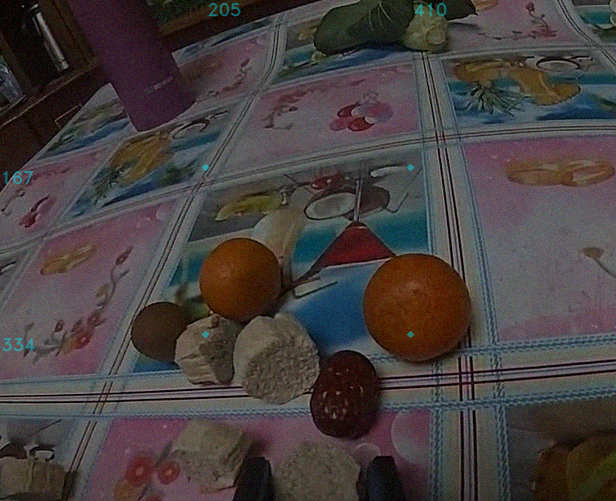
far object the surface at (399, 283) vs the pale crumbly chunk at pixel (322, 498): The surface at (399, 283).
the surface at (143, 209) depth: 299 millimeters.
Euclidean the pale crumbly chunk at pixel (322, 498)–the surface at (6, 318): 261 millimeters.
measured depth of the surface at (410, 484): 120 millimeters.
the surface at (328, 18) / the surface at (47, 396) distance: 375 millimeters.
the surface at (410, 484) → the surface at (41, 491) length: 128 millimeters.
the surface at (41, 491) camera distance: 137 millimeters.
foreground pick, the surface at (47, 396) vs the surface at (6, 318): The surface at (47, 396).
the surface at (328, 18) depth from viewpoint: 406 millimeters.
